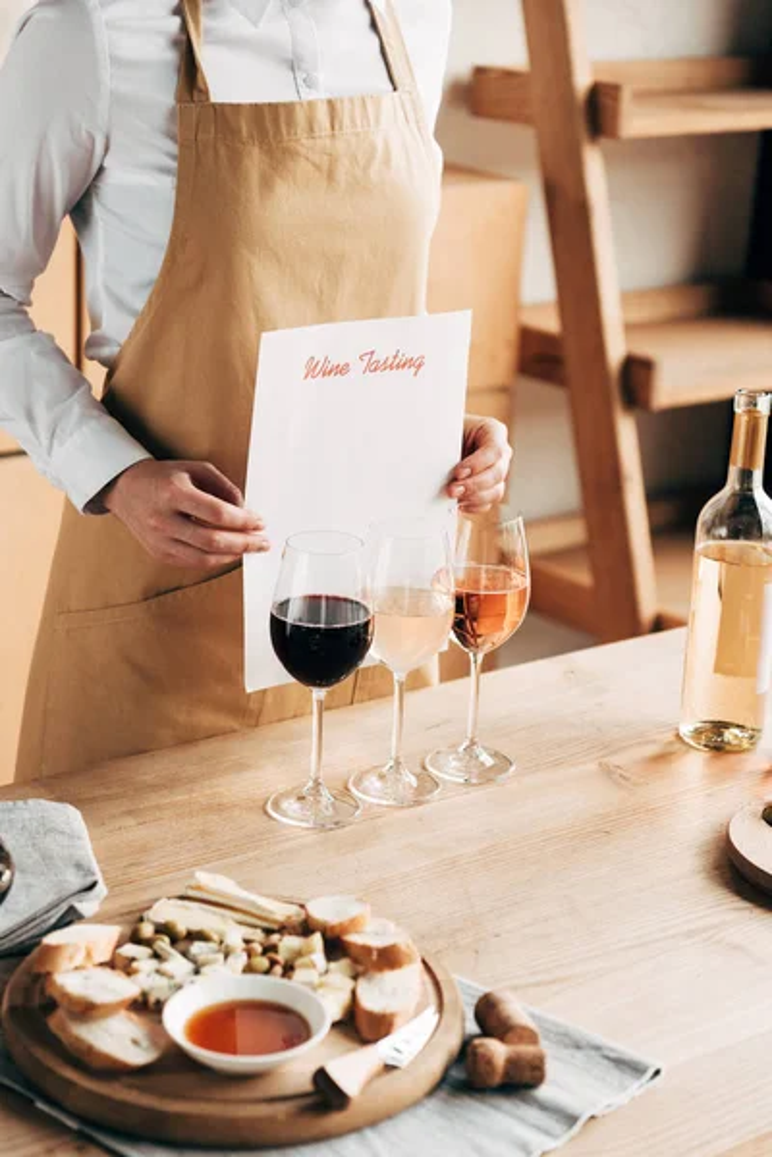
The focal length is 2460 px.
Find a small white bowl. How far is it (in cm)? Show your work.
Position in the image: (244, 992)
Endpoints: (165, 1017), (329, 1017)
Size in pixels = 329 - 165 = 164 px
True size: about 10.2 cm
Distance = focal length * true size / size in pixels = 2460 * 10.2 / 164 = 153.0 cm
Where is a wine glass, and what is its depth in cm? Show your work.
Position in the image: (321, 650)
Endpoints: (313, 824), (325, 531)
Size in pixels = sqrt((325 - 313)^2 + (824 - 531)^2) = 293 px
True size: about 21.4 cm
Distance = focal length * true size / size in pixels = 2460 * 21.4 / 293 = 179.7 cm
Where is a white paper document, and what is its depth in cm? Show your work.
Position in the image: (348, 440)
Endpoints: (248, 687), (421, 317)
Size in pixels = sqrt((421 - 248)^2 + (687 - 317)^2) = 408 px
True size: about 33.2 cm
Distance = focal length * true size / size in pixels = 2460 * 33.2 / 408 = 200.2 cm
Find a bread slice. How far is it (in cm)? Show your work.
Position in the image: (110, 1040)
Endpoints: (51, 1030), (165, 1048)
Size in pixels = sqrt((165 - 51)^2 + (1048 - 1030)^2) = 115 px
True size: about 7.0 cm
Distance = focal length * true size / size in pixels = 2460 * 7.0 / 115 = 149.7 cm
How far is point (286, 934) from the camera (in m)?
1.62
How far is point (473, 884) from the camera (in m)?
1.76
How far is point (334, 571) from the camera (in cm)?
177.8
